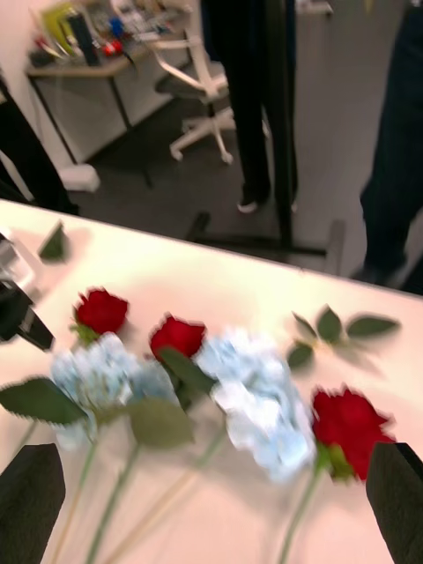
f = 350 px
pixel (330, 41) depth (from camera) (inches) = 128.3
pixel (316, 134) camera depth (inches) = 87.9
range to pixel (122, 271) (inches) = 25.2
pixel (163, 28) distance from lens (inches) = 81.3
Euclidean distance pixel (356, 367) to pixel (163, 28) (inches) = 92.9
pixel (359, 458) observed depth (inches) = 12.5
